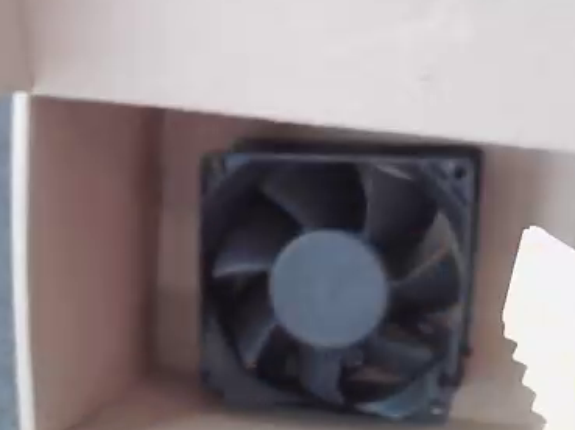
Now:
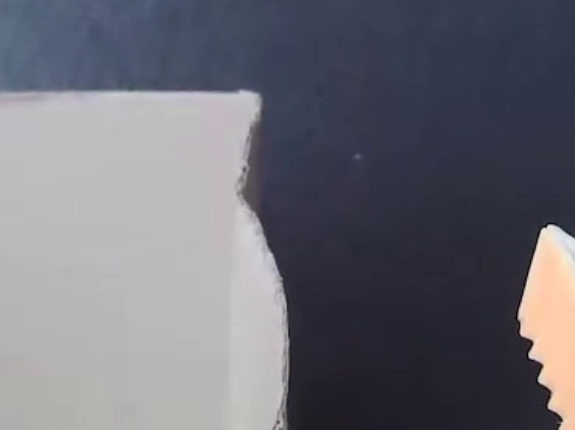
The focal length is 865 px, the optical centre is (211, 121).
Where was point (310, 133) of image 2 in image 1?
out of view
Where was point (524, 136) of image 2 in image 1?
out of view
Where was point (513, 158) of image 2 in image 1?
out of view
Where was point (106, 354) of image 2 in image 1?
out of view
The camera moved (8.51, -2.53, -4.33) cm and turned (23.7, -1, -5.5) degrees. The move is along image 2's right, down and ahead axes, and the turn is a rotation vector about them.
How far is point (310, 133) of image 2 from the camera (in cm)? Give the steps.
Match in image 1: out of view, so can't triangulate
Estimated depth: about 33.2 cm
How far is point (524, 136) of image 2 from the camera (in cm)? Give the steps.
Match in image 1: out of view, so can't triangulate
Estimated depth: about 29.8 cm
